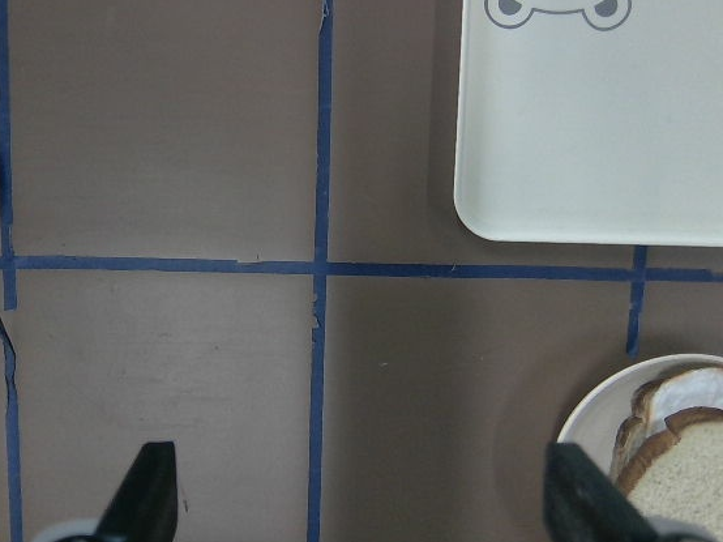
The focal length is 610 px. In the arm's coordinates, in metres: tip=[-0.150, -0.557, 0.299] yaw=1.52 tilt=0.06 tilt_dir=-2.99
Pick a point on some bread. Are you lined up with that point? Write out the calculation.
Bread: pixel (672, 478)
Spot straight below the gripper: (333, 293)
Error right in the picture ≈ 0.241 m
Error up in the picture ≈ -0.135 m
Picture right, in the arm's axes = (cos(yaw), sin(yaw)) = (cos(1.52), sin(1.52)) = (0.051, 0.999)
Picture up, in the arm's axes = (-sin(yaw), cos(yaw)) = (-0.999, 0.051)
Move = error right × picture right + error up × picture up = 0.241 × (0.051, 0.999) + (-0.135) × (-0.999, 0.051) = (0.147, 0.234) m
New position = tip + move = (-0.150, -0.557) + (0.147, 0.234) = (-0.003, -0.323) m
Length of the move = √(0.147² + 0.234²) = 0.276 m
Lined up (within 0.02 m)? 0.276 ≥ 0.02, so no
